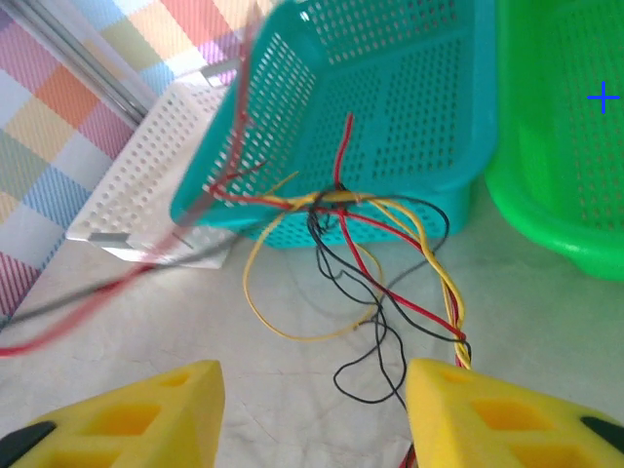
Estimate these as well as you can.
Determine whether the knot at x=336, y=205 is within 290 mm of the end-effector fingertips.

Yes

